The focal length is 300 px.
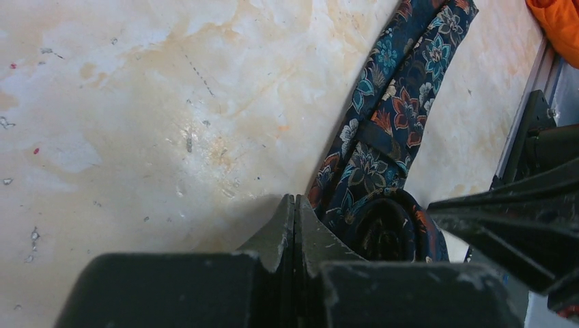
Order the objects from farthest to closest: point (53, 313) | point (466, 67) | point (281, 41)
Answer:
point (466, 67) > point (281, 41) > point (53, 313)

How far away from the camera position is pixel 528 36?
0.408 m

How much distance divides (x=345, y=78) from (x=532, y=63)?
1.253 feet

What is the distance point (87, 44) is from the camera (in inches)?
4.34

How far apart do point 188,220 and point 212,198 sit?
14 mm

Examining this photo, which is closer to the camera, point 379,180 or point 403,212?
point 403,212

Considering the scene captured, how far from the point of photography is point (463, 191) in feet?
0.858

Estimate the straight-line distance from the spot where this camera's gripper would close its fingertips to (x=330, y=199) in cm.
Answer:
2.2

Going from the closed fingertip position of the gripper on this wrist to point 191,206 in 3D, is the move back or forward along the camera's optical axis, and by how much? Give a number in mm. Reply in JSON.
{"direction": "back", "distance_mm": 23}

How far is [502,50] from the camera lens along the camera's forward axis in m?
0.348

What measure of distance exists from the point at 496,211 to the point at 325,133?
114 mm

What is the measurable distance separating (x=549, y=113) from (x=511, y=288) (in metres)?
0.250

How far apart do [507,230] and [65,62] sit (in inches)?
9.38

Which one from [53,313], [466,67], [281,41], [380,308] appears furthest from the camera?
[466,67]

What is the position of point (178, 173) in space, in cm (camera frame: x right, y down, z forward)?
(-4.9, 0.4, 12.4)

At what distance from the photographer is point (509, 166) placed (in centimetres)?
31.4

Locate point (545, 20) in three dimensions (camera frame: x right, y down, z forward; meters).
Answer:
(0.366, -0.208, 0.425)

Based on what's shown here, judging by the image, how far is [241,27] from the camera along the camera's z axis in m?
0.149

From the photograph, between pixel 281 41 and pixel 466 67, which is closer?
pixel 281 41

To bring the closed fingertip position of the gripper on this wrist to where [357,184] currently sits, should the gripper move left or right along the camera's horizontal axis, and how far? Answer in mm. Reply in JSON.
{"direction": "right", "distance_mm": 36}

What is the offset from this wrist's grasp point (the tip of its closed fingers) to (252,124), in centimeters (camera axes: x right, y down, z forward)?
(-2.1, -3.9, -0.2)

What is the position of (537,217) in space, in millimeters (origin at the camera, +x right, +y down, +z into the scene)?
(130, 29, 156)

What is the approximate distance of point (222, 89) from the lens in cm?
14.0

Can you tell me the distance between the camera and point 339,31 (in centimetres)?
19.0

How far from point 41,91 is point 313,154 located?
12.1cm

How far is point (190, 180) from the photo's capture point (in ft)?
0.416

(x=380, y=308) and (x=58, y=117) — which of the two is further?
(x=58, y=117)
